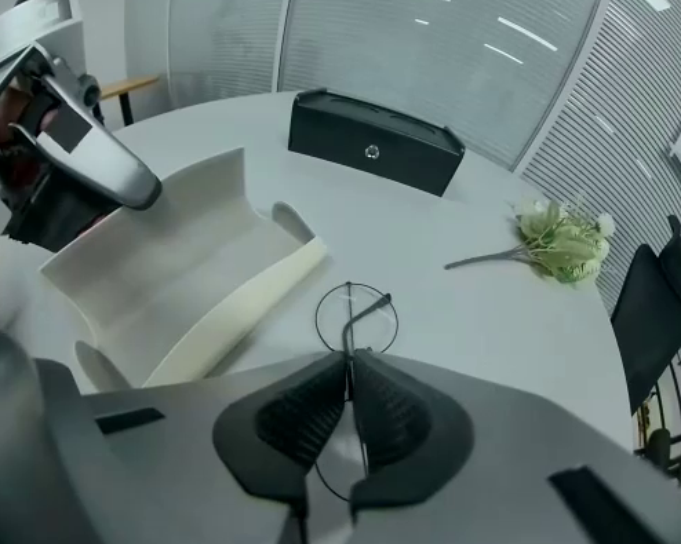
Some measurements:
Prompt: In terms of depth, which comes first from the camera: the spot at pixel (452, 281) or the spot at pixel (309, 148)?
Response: spot at pixel (452, 281)

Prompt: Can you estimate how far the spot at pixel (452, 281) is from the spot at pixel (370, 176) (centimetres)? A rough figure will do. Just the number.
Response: 18

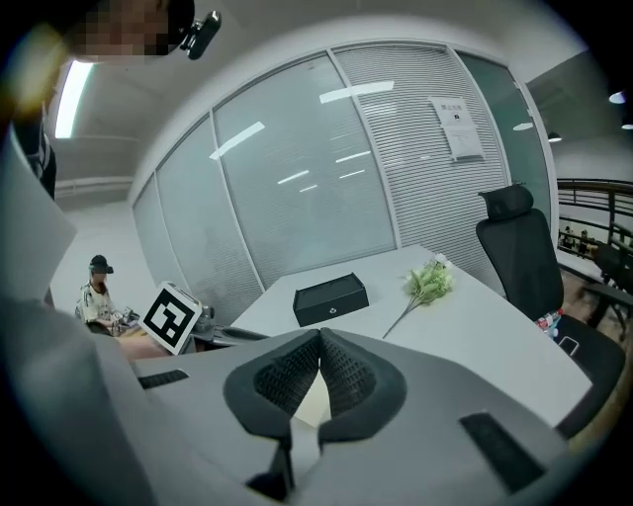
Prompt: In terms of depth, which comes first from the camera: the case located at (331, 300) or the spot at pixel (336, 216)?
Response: case located at (331, 300)

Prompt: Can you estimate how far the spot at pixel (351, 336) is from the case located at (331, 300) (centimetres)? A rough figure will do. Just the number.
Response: 39

